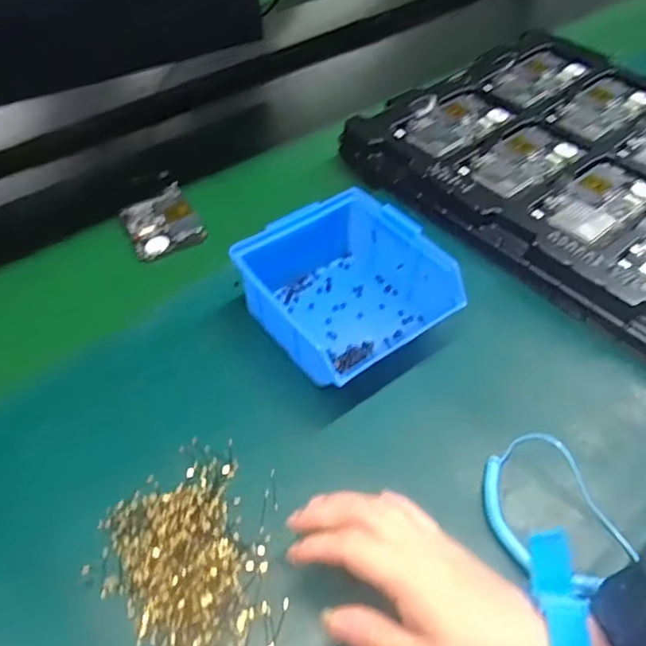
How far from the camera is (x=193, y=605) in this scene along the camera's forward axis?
32.2cm

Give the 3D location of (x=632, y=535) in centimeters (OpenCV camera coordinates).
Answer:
(18.6, 12.8, 34.7)

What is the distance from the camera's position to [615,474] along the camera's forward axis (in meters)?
0.381

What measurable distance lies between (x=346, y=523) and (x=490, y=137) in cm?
43.1

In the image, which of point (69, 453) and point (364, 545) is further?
point (69, 453)

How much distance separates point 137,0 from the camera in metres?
0.555

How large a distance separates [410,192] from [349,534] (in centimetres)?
33.8

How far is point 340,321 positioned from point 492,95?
0.355m

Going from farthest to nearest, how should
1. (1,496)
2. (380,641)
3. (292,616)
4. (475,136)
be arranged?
(475,136)
(1,496)
(292,616)
(380,641)

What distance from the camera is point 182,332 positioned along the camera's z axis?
476mm

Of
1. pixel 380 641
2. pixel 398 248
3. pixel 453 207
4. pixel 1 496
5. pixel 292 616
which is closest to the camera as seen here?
pixel 380 641

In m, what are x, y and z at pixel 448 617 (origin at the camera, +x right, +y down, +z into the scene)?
(0.057, 0.133, 0.261)

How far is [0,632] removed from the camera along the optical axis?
1.048ft

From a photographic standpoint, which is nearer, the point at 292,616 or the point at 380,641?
the point at 380,641

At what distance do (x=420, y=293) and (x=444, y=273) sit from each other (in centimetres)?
3.2

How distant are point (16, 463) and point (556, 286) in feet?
1.383

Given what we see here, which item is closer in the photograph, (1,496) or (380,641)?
(380,641)

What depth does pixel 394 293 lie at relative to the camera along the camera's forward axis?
47.6 cm

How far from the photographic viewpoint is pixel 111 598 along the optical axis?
32.8 centimetres

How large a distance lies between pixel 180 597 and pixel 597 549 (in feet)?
0.800

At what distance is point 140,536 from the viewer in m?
0.349

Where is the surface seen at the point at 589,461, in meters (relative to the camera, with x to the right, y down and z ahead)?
(0.180, 0.094, 0.392)

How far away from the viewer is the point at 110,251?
544 millimetres
